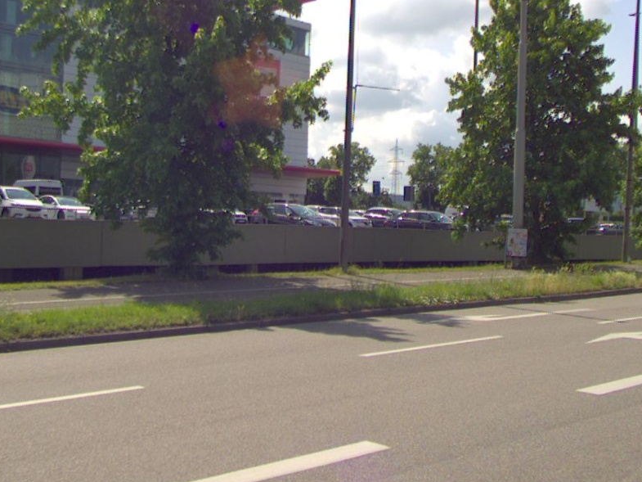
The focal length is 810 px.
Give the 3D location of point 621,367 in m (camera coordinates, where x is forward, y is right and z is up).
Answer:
(9.22, 3.24, -1.31)

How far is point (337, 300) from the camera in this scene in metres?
13.7

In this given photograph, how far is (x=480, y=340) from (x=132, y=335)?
4.63 metres

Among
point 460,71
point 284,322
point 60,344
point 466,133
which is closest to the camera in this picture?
point 60,344

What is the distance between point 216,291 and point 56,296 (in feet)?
10.2

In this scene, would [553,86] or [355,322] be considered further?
[553,86]

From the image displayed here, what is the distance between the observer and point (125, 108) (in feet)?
60.6

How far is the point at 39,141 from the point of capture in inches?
2779

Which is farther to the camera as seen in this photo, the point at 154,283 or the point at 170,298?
the point at 154,283

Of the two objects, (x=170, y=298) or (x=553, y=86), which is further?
(x=553, y=86)

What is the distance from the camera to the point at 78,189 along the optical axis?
18904 millimetres

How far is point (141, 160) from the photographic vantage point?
16.2 meters

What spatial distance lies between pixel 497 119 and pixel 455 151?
5.78 feet

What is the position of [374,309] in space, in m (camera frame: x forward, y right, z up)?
(14.09, 0.89, -1.13)

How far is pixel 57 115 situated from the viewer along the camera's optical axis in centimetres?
1879

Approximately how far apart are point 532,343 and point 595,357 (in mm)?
1173

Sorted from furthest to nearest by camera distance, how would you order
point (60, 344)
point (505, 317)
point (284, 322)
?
point (505, 317), point (284, 322), point (60, 344)

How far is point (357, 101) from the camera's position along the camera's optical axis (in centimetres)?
2145

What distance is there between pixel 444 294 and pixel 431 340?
4988mm

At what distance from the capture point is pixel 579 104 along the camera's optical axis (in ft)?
94.5

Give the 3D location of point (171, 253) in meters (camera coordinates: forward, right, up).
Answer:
(17.65, -3.31, -0.27)

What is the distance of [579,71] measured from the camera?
1178 inches

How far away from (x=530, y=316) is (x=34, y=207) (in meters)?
24.8
